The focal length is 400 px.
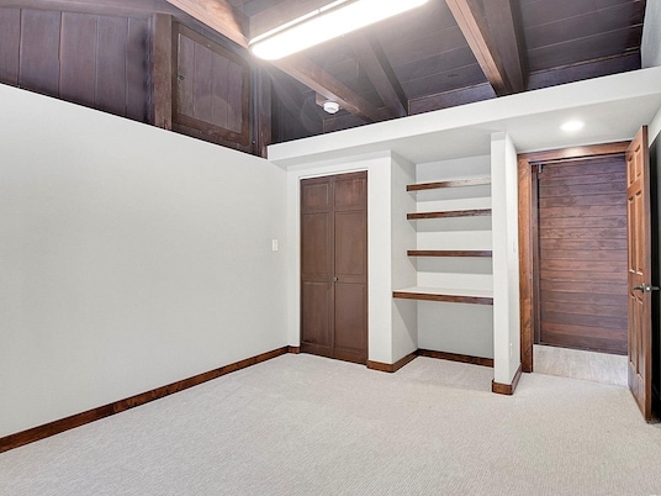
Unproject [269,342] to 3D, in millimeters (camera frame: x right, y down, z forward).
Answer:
(-655, 1015, 4319)

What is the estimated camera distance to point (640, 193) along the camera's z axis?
283 cm

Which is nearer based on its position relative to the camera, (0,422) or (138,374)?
(0,422)

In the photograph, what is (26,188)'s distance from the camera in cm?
251

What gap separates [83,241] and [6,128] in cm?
79

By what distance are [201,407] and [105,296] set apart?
1.08 meters

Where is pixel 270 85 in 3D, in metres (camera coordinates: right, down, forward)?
(-0.68, -1.86, 4.60)

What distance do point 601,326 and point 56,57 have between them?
232 inches

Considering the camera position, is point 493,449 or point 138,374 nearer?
point 493,449

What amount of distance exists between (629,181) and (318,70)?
273 centimetres

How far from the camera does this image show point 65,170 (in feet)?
8.83

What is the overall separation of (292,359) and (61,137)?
2879mm

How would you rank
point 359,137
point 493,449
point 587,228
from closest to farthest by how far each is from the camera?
point 493,449
point 359,137
point 587,228

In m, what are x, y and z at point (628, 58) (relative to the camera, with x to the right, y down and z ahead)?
(2.57, -1.63, 3.44)

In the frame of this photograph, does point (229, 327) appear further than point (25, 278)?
Yes

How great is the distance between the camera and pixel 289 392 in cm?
332

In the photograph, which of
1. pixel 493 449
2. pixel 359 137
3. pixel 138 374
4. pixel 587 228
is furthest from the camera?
pixel 587 228

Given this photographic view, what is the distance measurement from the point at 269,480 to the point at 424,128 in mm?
2751

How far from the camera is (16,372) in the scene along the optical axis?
2.45 meters

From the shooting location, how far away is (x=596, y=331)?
464 centimetres

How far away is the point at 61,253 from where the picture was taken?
8.71 ft

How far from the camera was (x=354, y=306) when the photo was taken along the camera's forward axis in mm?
4232

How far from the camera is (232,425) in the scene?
2.73 meters
